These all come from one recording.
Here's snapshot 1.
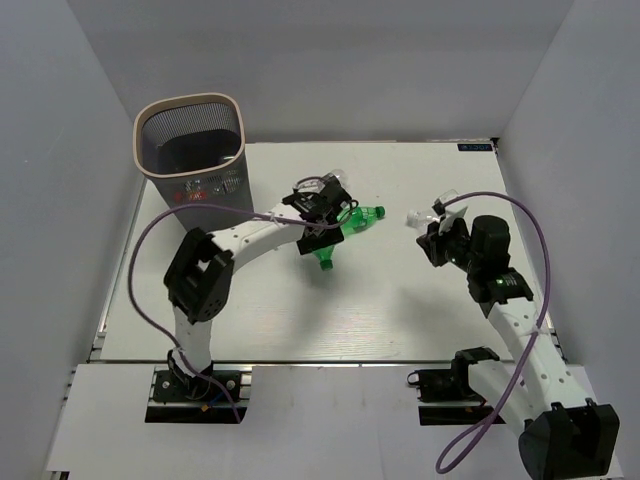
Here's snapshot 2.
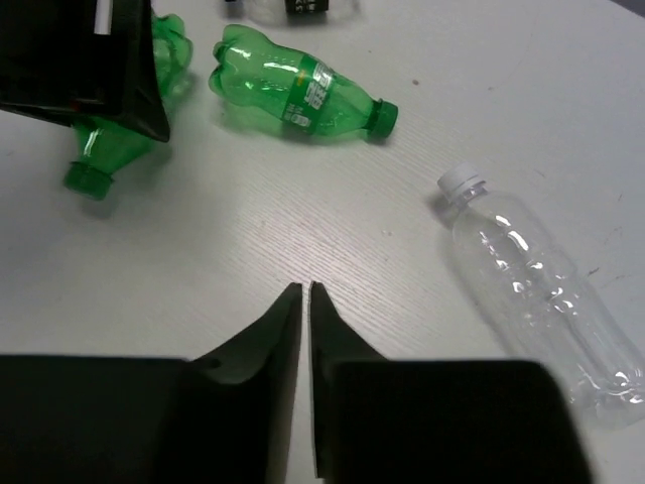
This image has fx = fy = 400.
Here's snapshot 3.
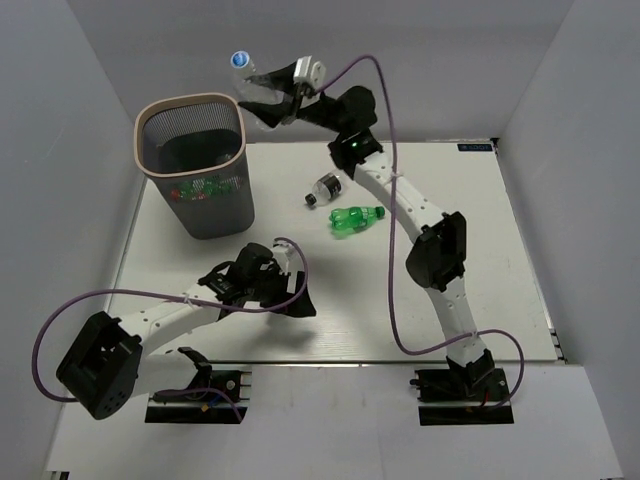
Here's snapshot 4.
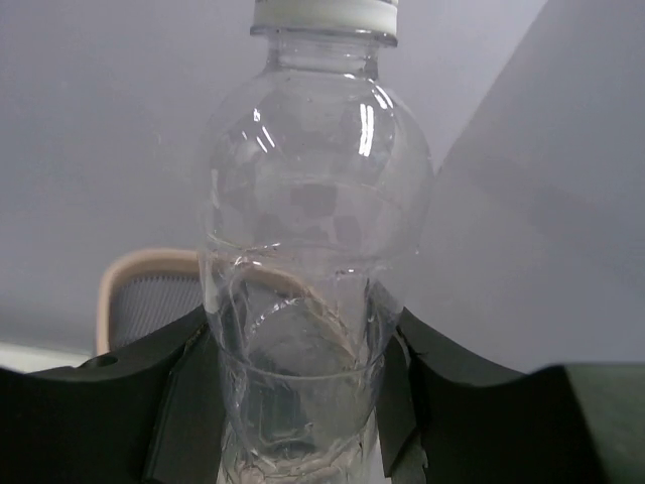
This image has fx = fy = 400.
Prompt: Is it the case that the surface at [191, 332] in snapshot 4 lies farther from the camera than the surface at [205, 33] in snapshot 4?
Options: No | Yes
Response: No

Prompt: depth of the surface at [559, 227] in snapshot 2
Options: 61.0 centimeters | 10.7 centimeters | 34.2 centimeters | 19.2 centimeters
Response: 34.2 centimeters

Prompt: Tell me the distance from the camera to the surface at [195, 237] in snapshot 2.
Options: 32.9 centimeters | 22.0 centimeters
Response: 32.9 centimeters

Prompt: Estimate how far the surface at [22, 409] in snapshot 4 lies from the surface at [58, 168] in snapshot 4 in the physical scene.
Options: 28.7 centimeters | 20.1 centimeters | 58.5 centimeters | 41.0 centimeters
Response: 58.5 centimeters

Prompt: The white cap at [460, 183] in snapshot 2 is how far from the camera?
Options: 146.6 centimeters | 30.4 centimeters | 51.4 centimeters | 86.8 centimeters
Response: 30.4 centimeters

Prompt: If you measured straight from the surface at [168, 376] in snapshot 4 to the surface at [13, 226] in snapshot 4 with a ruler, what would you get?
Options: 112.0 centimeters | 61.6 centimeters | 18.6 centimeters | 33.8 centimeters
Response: 61.6 centimeters

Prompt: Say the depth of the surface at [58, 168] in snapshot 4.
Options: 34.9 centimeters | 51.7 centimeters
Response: 51.7 centimeters

